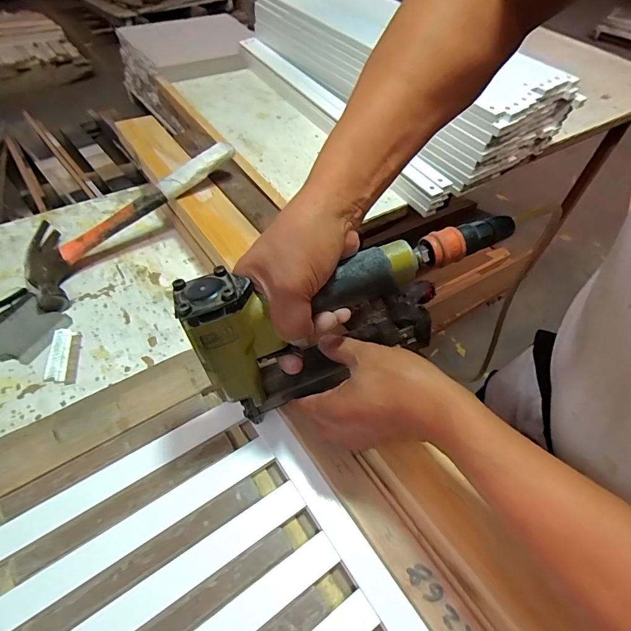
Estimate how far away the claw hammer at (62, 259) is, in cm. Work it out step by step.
Opposite edges: (39, 308), (222, 142)
Physical span across the line of sight ≈ 31.7 cm
Span in the image = √((222 - 39)² + (308 - 142)²) = 247 px
Focal length ≈ 410 px
Depth = focal length · physical span / span in the image = 410 · 31.7 / 247 = 52.6 cm
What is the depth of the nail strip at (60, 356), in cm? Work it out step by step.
Opposite edges: (68, 328), (58, 383)
Physical span across the line of sight ≈ 6.0 cm
Span in the image = √((68 - 58)² + (383 - 328)²) = 56 px
Depth = focal length · physical span / span in the image = 410 · 6.0 / 56 = 43.9 cm
